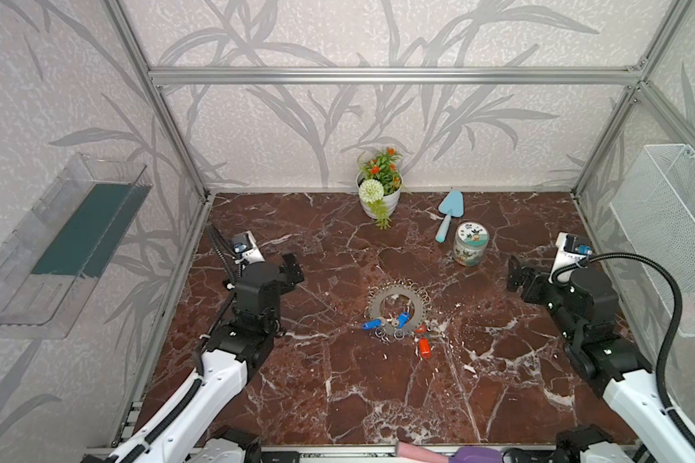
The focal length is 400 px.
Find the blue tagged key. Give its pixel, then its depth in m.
(403, 319), 0.958 m
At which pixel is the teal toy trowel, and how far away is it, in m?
(453, 204), 1.194 m
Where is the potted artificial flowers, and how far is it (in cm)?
(378, 180), 105.1 cm
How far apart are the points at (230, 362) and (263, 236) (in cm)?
61.0
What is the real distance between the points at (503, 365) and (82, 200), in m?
0.94
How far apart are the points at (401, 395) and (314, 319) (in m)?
0.27
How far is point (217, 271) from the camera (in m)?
1.06
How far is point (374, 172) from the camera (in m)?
1.08
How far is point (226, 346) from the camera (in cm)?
58.0
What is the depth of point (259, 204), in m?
1.21
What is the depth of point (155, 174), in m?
1.04
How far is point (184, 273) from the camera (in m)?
1.07
